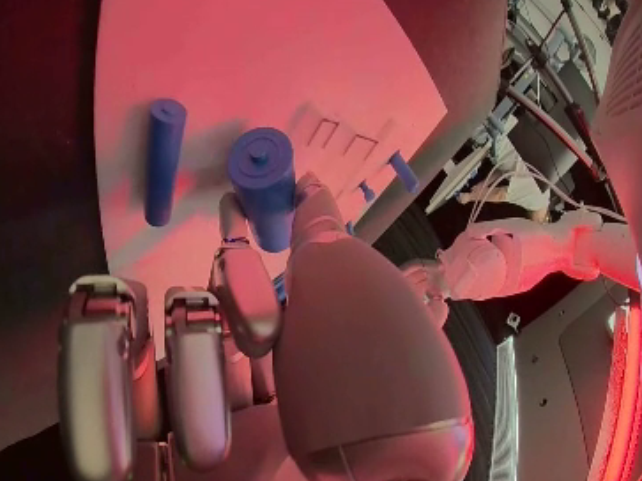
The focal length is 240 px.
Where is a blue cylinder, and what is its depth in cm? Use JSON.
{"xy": [167, 117], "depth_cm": 7.2}
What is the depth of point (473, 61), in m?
0.20
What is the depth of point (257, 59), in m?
0.09
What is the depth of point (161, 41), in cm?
6.3
